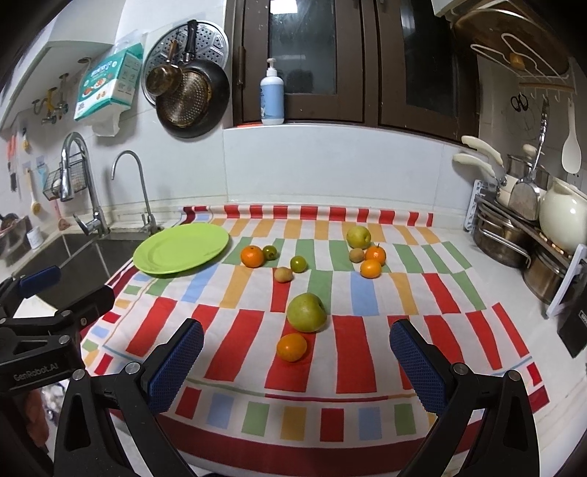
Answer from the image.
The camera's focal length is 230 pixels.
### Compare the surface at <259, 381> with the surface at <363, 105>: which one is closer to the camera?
the surface at <259, 381>

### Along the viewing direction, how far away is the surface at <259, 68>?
47 cm

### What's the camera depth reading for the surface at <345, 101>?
50 cm

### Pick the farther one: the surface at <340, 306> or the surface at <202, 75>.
the surface at <202, 75>

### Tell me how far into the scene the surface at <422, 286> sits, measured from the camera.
35 cm

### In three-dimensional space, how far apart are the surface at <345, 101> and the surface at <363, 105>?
5 cm

